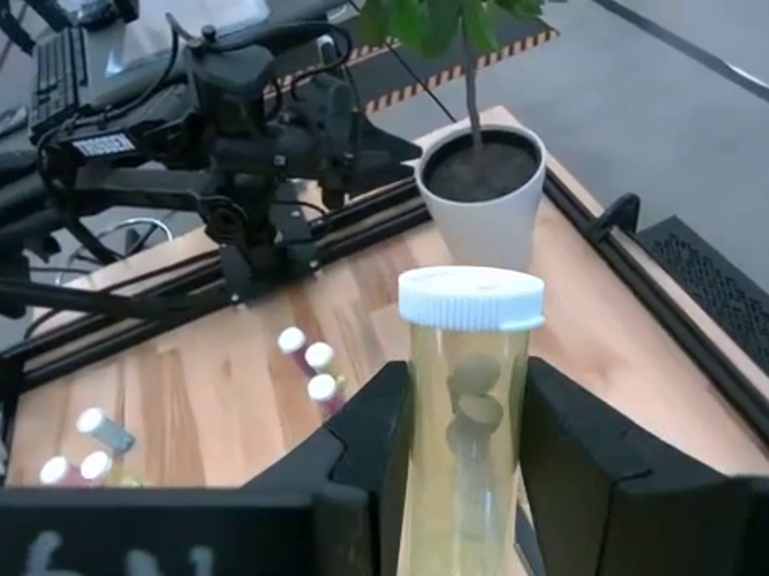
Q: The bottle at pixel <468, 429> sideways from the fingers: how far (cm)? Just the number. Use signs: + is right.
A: 0.1
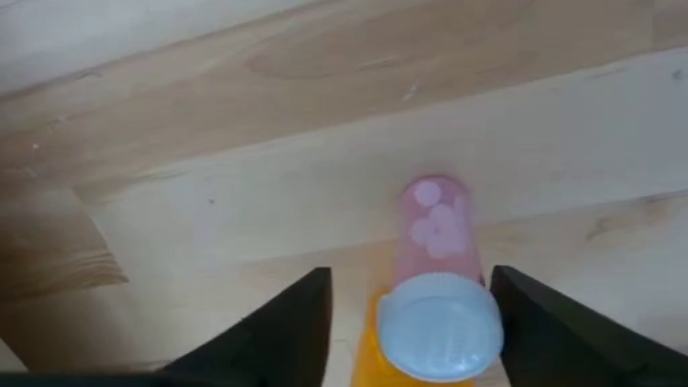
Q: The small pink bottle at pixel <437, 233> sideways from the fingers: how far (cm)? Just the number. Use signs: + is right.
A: 0.7
